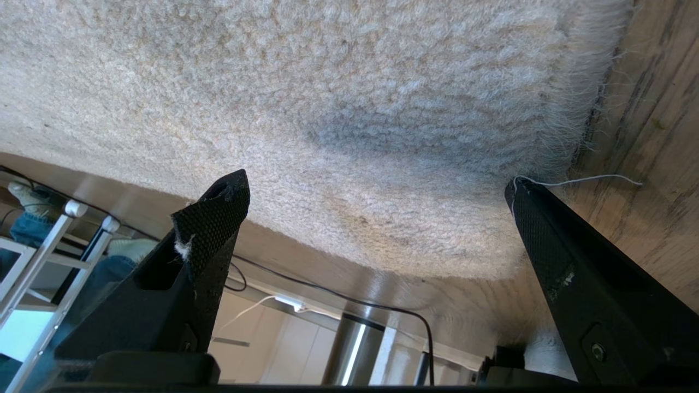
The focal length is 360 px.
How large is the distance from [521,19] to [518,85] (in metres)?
0.017

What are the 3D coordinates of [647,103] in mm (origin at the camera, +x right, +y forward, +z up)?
(70, 82, 23)

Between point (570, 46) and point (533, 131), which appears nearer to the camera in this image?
point (570, 46)

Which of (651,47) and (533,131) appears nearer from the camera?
(651,47)

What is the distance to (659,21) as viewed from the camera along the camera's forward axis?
0.211 feet

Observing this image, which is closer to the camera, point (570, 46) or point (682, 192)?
point (570, 46)

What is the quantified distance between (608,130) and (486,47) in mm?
43

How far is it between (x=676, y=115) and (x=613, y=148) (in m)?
0.017

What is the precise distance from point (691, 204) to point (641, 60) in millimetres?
66

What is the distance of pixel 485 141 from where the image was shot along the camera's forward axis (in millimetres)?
108

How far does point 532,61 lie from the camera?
7.9 cm

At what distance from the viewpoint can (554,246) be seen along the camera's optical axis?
9.4 cm

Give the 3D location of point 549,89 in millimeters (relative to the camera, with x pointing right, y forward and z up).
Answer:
(48, 85, 28)

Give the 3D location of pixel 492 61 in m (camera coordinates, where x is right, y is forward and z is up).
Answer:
(0.033, 0.081, 0.033)

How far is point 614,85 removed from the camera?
0.264ft

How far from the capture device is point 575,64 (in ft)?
0.254

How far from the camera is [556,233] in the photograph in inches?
3.69

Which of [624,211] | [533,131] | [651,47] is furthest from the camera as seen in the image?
[624,211]

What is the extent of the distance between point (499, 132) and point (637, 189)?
0.165ft

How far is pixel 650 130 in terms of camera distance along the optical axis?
0.089 meters

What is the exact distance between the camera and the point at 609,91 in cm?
8.2

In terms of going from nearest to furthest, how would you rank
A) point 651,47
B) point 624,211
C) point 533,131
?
point 651,47
point 533,131
point 624,211
